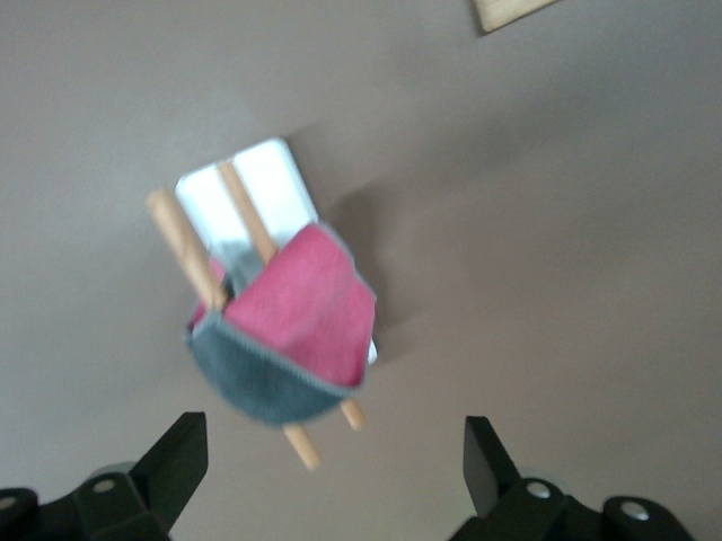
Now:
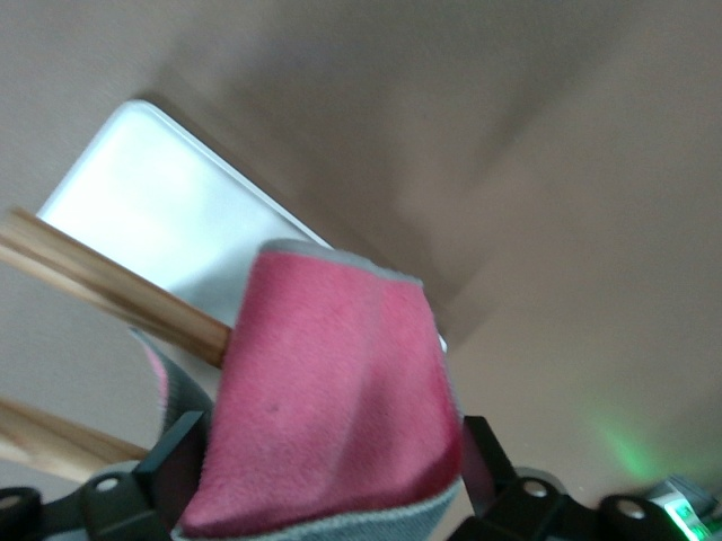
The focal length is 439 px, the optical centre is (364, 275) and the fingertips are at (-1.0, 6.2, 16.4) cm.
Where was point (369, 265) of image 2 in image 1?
[352, 262]
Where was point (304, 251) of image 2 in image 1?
[326, 233]
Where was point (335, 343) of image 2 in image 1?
[321, 281]
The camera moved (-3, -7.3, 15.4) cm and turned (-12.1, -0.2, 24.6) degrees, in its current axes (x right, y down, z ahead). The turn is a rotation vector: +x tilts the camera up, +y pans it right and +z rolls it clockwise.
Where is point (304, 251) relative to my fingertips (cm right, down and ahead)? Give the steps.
Same point in image 1: (326, 233)
Lens distortion: small
With the camera's turn undone = (326, 233) rotated by (12.1, 0.2, -24.6) degrees = (291, 160)
Parallax in y = 160 - 251 = -91 px
Pixels from centre = 160 - 275 = -115 px
Depth = (focal length * move down - pixels from centre * move ahead) / parallax = (439 * (-7.3) - (-115) * 15.4) / (-91) = (-3204.7 - (-1771)) / (-91) = -1433.7 / (-91) = 15.8 cm
Right of the camera = (x - centre x) * depth / focal length = (304 - 364) * 15.8 / 439 = -2.2 cm
Down from the camera = (y - centre y) * depth / focal length = (251 - 275) * 15.8 / 439 = -0.9 cm
From the fingertips = (right, down, depth) - fingertips = (-2.2, -0.9, 15.8) - (-1.0, 6.2, 16.4) = (-1.2, -7.1, -0.6) cm
Would closing now pinch that exact spot? no
